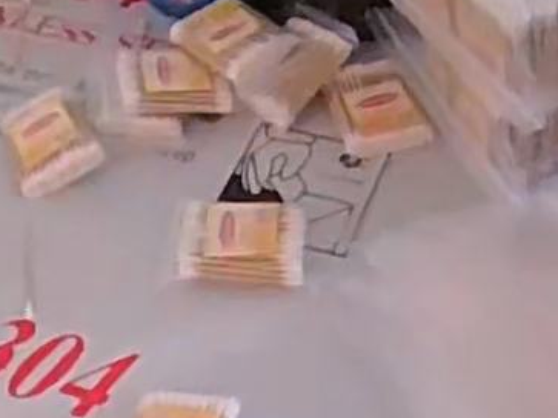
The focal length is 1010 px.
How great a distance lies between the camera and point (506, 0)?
521 mm

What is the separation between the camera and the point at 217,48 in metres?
0.682

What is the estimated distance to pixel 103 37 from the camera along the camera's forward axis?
75.9 centimetres

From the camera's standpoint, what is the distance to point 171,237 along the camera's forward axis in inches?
25.29

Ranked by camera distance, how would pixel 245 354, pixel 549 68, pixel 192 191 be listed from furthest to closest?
pixel 192 191, pixel 245 354, pixel 549 68

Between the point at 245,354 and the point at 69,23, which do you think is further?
the point at 69,23

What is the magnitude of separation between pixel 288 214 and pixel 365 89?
0.118 meters

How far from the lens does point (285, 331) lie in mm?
602

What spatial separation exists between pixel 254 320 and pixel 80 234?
12.9 cm

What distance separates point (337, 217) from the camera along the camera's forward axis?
0.637m

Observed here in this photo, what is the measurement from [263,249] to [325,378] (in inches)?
3.29

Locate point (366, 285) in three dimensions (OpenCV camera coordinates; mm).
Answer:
(52, 45, 601)

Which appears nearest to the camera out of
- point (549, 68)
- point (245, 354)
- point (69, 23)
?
point (549, 68)

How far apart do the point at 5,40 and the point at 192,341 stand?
1.019 ft

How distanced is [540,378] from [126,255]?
0.261 metres

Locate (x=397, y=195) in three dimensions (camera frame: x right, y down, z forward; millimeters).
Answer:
(75, -8, 638)

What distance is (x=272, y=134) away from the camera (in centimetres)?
67.9

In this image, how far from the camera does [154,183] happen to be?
26.25 inches

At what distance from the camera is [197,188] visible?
0.663m

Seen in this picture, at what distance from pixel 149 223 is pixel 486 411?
0.240 metres

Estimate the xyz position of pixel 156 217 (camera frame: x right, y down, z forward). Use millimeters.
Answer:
(-78, 5, 654)

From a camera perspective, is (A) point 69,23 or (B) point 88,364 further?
(A) point 69,23

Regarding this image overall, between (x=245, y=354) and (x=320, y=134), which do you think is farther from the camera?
(x=320, y=134)
